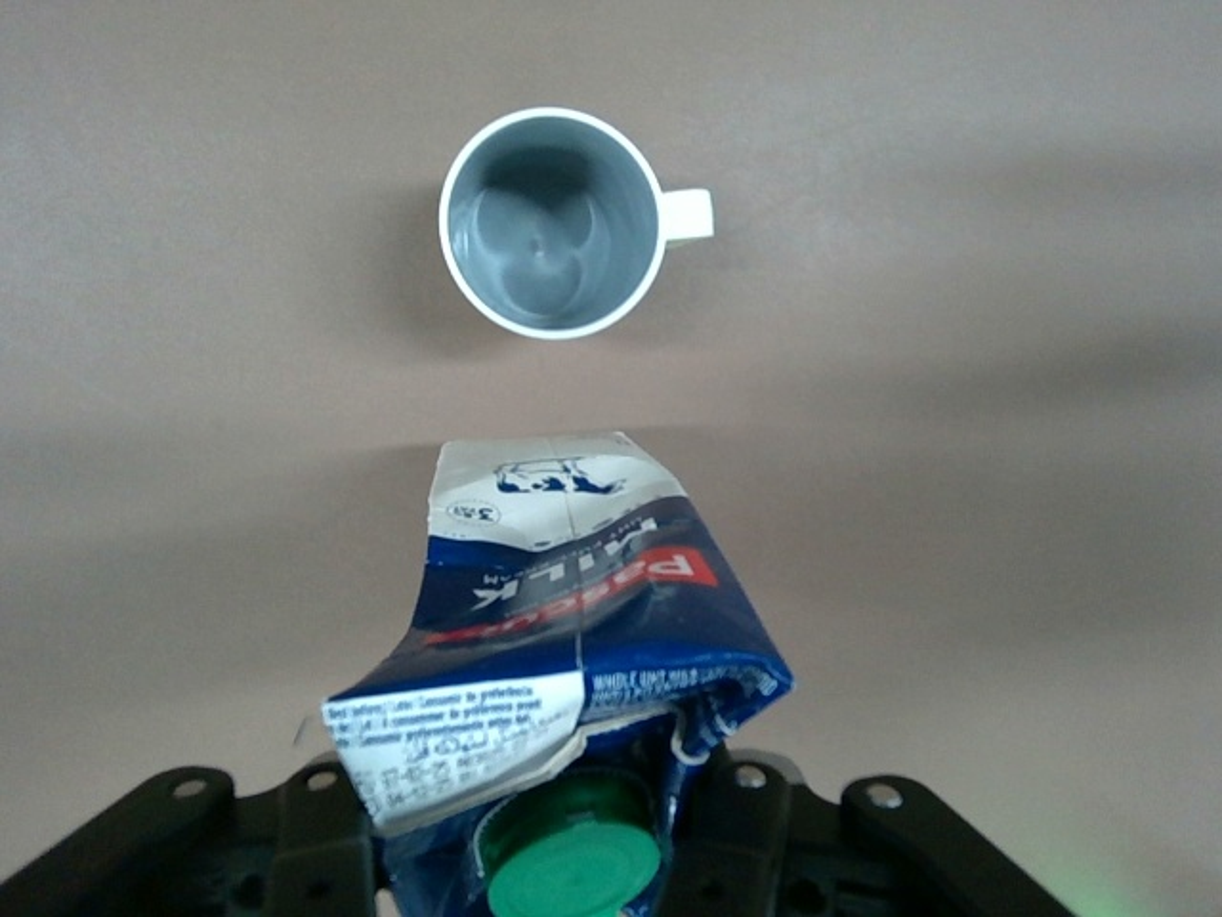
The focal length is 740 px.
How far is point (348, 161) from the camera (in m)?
0.33
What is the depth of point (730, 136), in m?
0.36
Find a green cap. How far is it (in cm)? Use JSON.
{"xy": [573, 864], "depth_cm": 11.1}
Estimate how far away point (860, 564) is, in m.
0.42
